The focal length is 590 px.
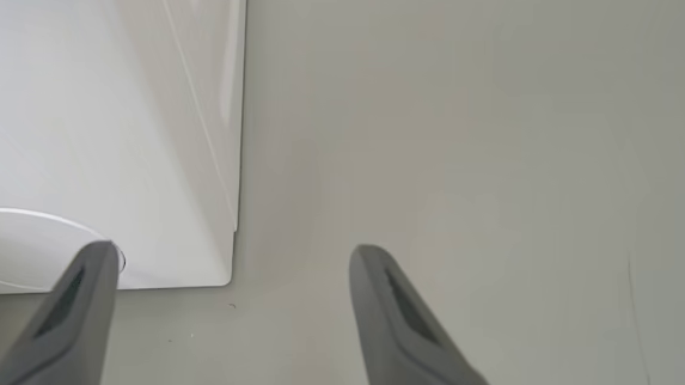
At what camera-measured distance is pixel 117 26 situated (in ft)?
0.61

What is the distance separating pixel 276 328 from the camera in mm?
365

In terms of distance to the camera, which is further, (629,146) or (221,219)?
(629,146)

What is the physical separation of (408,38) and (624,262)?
0.729 ft

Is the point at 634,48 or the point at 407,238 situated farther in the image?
the point at 634,48

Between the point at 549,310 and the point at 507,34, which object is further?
the point at 507,34

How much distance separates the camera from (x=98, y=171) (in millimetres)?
250

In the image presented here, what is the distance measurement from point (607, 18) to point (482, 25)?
8.8 centimetres

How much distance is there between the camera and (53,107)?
212 millimetres

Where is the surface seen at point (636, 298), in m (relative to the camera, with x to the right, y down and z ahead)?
(0.159, 0.058, 0.371)

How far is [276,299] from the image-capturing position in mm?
375

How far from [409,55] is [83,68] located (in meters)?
0.32

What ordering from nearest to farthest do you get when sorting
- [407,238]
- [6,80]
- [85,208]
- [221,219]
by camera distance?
[6,80] → [85,208] → [221,219] → [407,238]

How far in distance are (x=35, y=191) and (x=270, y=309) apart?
16.6cm

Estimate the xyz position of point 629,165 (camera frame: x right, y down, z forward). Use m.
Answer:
(0.177, -0.018, 0.418)

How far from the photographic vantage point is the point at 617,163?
420 millimetres

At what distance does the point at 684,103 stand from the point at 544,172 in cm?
10.9

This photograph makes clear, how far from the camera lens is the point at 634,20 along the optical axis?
48.7 cm

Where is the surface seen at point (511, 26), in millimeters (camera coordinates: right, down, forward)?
(128, -128, 493)

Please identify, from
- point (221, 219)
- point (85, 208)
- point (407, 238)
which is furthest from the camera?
point (407, 238)

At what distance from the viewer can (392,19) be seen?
504 millimetres

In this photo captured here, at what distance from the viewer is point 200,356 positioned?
14.03 inches

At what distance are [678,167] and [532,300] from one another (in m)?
0.13
